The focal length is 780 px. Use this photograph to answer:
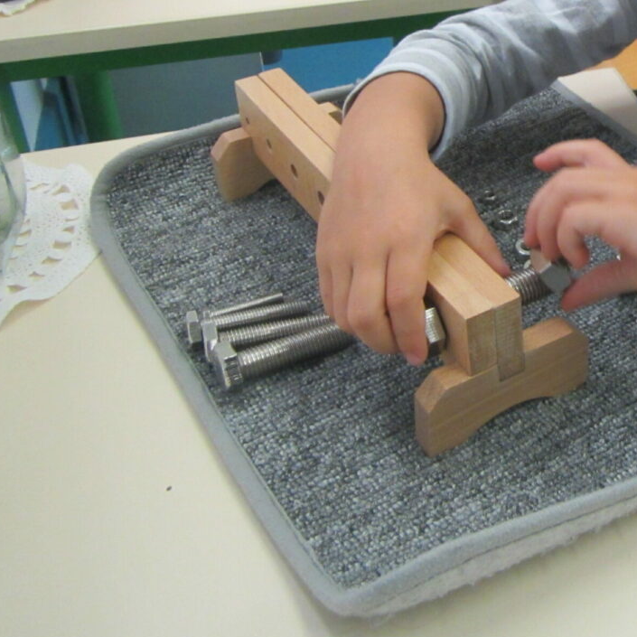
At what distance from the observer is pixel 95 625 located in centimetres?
38

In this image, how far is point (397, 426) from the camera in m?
0.46

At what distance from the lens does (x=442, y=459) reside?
440 mm

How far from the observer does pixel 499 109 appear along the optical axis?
27.6 inches

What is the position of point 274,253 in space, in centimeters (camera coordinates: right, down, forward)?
(-3, -5, 61)

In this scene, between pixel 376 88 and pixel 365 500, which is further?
pixel 376 88

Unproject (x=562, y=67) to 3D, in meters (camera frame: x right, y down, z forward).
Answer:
(0.22, -0.22, 0.70)

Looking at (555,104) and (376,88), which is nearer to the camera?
(376,88)

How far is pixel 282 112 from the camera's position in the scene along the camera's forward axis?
62cm

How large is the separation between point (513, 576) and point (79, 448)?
0.85ft

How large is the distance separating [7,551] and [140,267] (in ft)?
0.81

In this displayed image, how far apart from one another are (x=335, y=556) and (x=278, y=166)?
341mm

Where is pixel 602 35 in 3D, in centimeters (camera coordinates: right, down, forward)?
(25, -25, 70)

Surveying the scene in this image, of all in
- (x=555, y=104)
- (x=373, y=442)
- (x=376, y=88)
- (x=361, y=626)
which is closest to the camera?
(x=361, y=626)

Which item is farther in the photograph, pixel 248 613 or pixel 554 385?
pixel 554 385

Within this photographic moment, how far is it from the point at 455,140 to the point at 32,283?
0.38 meters

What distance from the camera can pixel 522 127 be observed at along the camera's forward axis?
0.71 m

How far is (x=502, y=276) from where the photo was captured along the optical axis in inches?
19.5

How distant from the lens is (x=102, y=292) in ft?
1.93

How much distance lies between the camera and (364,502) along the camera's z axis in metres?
0.42

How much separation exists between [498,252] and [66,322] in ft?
1.01

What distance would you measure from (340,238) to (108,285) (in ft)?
0.66

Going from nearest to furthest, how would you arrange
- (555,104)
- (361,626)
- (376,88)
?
(361,626)
(376,88)
(555,104)
